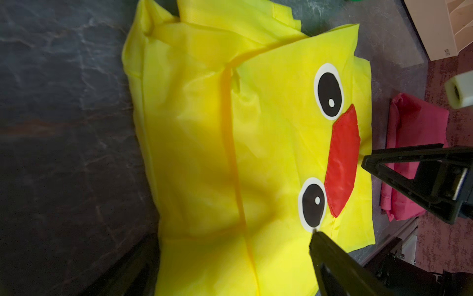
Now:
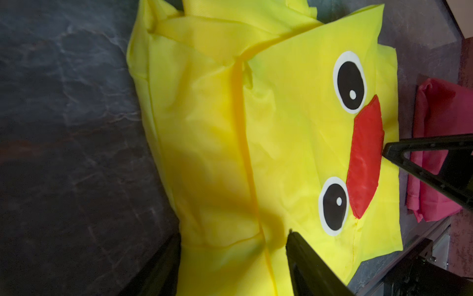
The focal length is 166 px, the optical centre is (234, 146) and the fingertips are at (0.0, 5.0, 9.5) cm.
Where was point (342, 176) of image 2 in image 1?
[321, 177]
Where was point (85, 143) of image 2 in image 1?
[98, 127]
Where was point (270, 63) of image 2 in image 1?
[257, 70]
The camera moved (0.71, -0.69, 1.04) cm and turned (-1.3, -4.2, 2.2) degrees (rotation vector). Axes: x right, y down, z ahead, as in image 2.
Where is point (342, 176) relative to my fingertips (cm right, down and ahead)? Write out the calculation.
Same point in image 1: (321, 177)
Lens distortion: small
Without the rotation = (321, 177) rotated by (1.3, 4.2, -2.2) degrees = (338, 171)
Parallax in y = 171 - 176 = -5 px, too small to triangulate
Estimated depth: about 14.5 cm
Right of the camera = (x - centre x) * depth / focal length = (342 - 234) * 14.5 / 166 = 9.4 cm
Down from the camera = (y - centre y) * depth / focal length = (176 - 146) * 14.5 / 166 = 2.6 cm
From the fingertips = (right, down, depth) - fingertips = (9.4, 2.6, 14.5) - (0.0, 5.0, 9.5) = (9.4, -2.4, 5.0) cm
If I closed now, would that point be between the fingertips? no
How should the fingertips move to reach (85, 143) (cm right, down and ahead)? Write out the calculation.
Same point in image 1: (98, 127)
Lens distortion: small
Without the rotation = (98, 127) rotated by (1.3, 4.2, -2.2) degrees = (116, 129)
Parallax in x = 116 - 85 = 31 px
Pixels from centre = 116 - 234 = -118 px
Depth = (focal length * move right - pixels from centre * move ahead) / parallax = (166 * 0.71 - (-118) * 1.04) / 31 = (117.86 - (-122.72)) / 31 = 240.58 / 31 = 7.8 cm
Right of the camera = (x - centre x) * depth / focal length = (85 - 234) * 7.8 / 166 = -7.0 cm
Down from the camera = (y - centre y) * depth / focal length = (143 - 146) * 7.8 / 166 = -0.1 cm
From the fingertips = (right, down, depth) - fingertips = (-7.0, -0.1, 7.8) - (0.0, 5.0, 9.5) = (-7.0, -5.1, -1.7) cm
If I closed now, would that point be between the fingertips? no
